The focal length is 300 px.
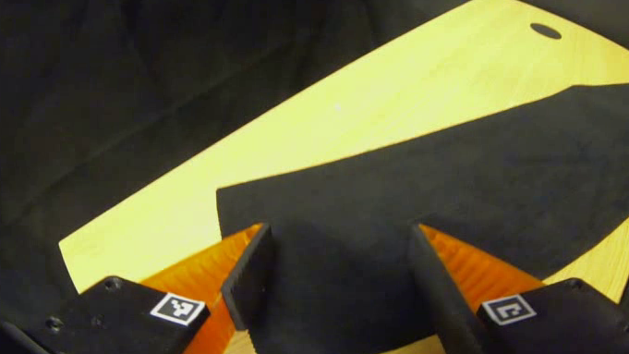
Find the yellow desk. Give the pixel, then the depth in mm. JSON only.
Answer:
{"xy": [396, 87], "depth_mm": 248}

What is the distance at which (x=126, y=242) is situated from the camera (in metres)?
0.184

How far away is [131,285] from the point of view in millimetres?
79

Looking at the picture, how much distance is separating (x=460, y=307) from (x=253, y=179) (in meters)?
0.159

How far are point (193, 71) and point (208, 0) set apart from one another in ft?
0.496

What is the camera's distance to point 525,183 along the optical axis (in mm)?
162

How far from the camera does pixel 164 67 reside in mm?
434

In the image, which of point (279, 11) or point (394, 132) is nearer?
point (394, 132)

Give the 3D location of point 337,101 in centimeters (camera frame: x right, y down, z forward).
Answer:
(2.0, -7.4, 24.6)

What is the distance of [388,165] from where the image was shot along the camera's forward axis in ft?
0.630

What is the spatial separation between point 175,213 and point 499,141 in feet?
0.806

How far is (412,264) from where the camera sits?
0.137m

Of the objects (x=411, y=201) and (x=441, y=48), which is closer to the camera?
(x=411, y=201)

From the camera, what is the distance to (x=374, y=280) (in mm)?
143

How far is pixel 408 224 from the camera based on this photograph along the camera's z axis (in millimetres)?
162

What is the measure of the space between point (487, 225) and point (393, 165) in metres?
0.077

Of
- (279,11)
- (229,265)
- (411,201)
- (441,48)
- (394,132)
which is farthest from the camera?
(279,11)

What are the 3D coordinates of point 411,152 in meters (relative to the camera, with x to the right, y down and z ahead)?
(0.068, -0.018, 0.196)
